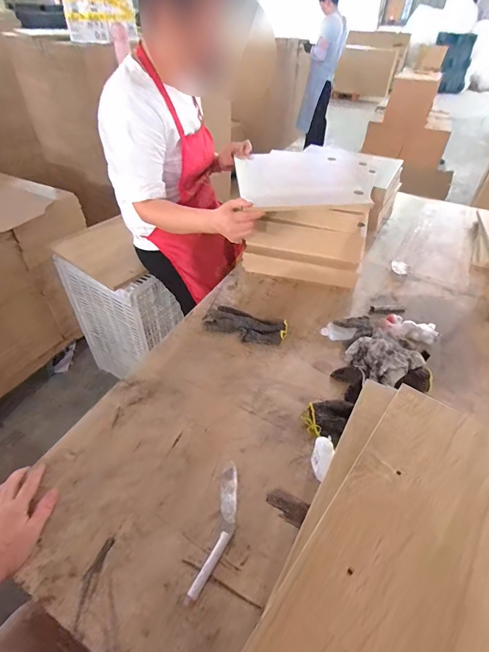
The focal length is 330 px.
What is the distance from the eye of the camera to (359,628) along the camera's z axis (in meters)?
0.231

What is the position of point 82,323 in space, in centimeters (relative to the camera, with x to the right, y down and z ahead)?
(-72.4, -1.0, 149.3)

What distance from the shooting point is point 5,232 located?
124.0 cm

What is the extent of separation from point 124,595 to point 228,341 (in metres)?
0.473

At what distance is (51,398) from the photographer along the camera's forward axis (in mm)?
1683

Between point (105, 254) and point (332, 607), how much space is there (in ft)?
4.106

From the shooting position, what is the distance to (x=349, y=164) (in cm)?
108.5

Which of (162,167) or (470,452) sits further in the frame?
(162,167)

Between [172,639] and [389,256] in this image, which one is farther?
[389,256]

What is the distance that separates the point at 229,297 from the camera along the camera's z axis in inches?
35.52

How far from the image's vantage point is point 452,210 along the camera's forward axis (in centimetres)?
133.0

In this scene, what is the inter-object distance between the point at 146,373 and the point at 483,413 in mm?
644

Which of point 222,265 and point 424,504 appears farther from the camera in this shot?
point 222,265

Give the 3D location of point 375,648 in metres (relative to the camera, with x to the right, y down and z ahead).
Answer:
(0.088, 0.216, 0.224)

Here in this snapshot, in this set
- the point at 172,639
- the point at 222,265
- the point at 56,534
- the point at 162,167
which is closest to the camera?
the point at 172,639

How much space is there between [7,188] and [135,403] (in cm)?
131.3

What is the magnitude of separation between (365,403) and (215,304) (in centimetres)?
57.1

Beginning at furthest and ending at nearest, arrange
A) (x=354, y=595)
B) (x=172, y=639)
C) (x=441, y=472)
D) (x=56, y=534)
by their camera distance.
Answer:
1. (x=56, y=534)
2. (x=172, y=639)
3. (x=441, y=472)
4. (x=354, y=595)

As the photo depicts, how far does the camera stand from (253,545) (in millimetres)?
472

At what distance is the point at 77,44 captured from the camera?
72.72 inches

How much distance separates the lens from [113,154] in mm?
946

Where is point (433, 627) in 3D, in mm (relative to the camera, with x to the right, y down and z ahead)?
(130, 208, 231)

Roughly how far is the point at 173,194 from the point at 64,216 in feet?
2.214
